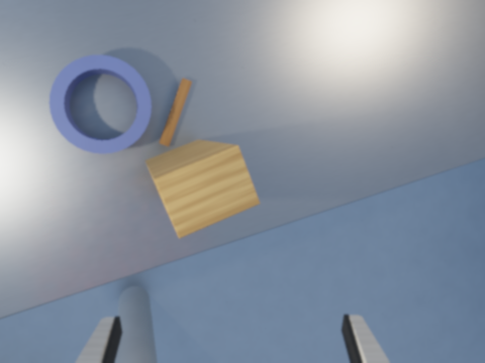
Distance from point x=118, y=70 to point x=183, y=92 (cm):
8.5
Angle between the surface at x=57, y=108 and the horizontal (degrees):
0
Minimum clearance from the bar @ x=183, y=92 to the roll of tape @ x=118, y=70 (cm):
2.1
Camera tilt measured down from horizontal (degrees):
75
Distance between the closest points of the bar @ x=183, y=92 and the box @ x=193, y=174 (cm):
0.5
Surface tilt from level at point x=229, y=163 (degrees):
0
